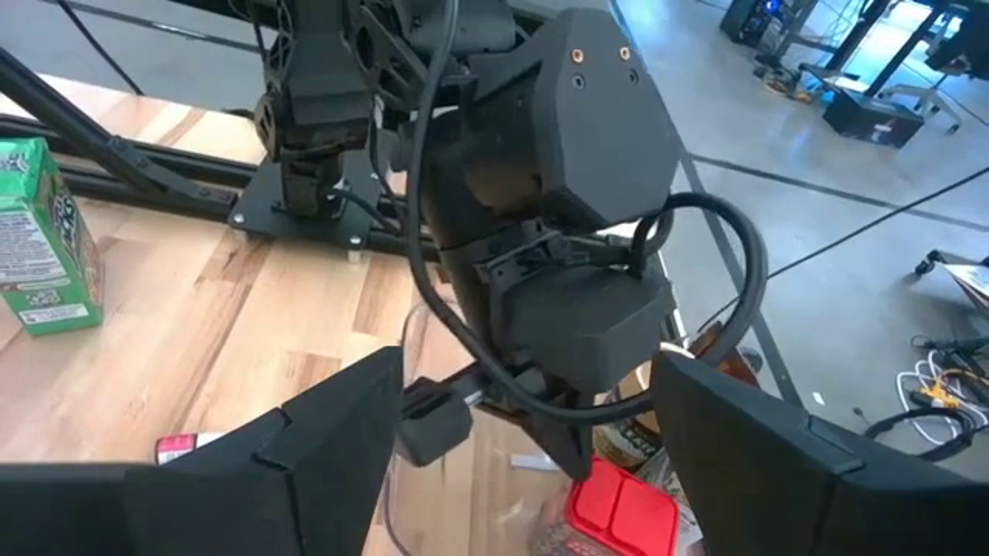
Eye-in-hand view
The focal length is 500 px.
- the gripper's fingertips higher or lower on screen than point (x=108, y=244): lower
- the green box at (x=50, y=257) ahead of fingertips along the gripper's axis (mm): 210
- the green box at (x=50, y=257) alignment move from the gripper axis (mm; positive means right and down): [-297, 43]
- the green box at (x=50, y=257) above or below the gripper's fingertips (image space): above
